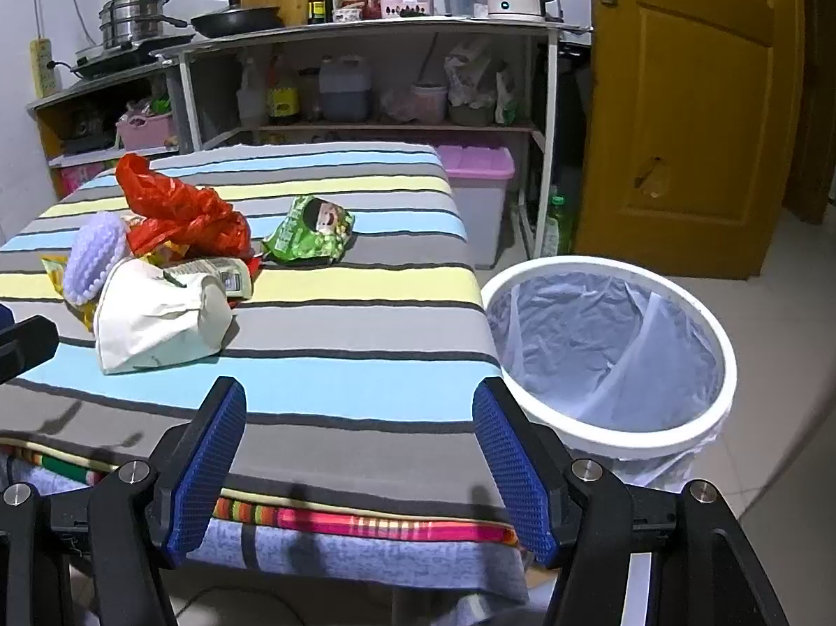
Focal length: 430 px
[request] Need the closer of the white trash bin near (x=609, y=355) and the green snack bag to the camera.
[reply] green snack bag
[request] From this photo, how wide is the green snack bag, in inches?
[reply] 2.1
